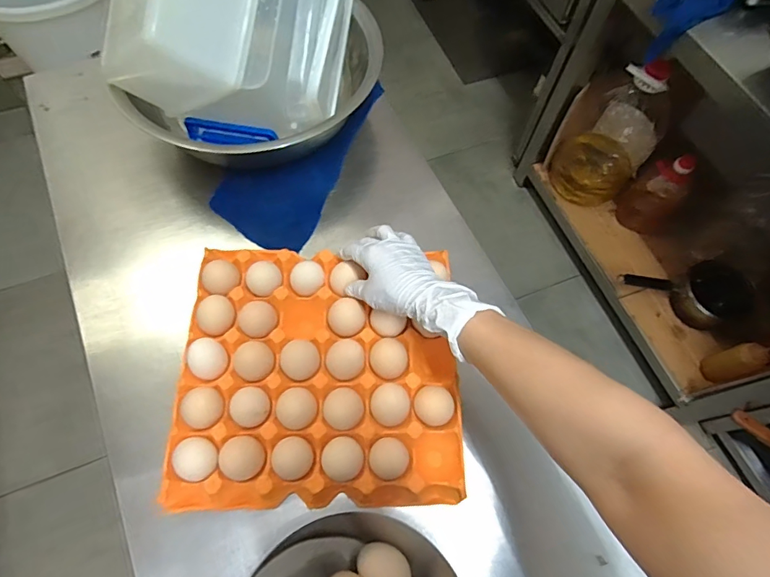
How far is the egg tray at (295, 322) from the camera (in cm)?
50.4
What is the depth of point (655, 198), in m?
1.27
